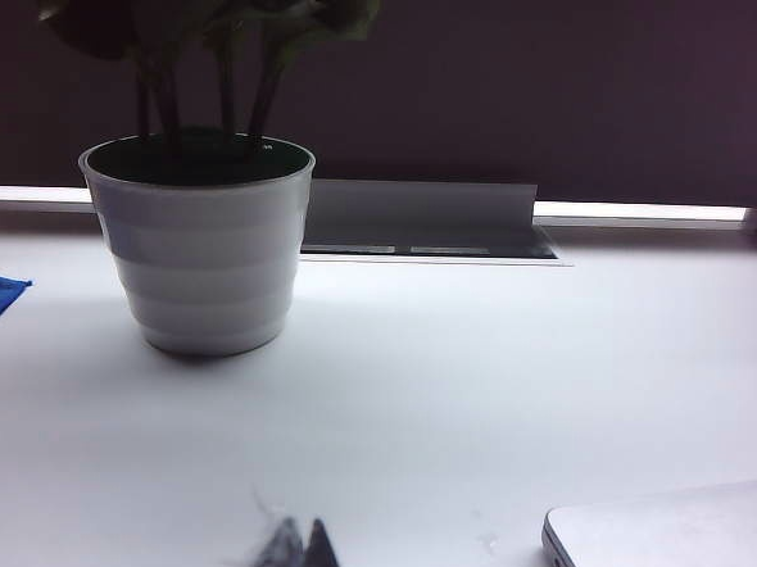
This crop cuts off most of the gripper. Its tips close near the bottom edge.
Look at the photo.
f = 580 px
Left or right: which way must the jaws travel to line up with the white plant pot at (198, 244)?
Left.
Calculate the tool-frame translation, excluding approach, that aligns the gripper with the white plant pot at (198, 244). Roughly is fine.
Left 10 cm, then down 7 cm.
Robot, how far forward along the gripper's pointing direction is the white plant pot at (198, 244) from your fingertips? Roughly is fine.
Approx. 28 cm.
